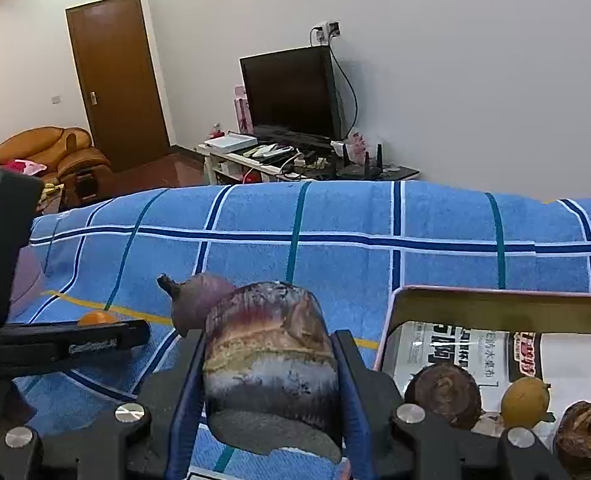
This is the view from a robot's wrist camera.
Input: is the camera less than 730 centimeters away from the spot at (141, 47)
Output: Yes.
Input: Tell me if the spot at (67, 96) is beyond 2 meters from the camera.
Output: Yes.
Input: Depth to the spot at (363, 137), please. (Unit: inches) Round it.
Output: The camera is 68 inches from the spot at (363, 137).
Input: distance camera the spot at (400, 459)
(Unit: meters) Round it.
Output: Approximately 0.07 meters.
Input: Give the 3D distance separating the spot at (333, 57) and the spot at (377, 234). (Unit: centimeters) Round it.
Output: About 162 centimeters apart.
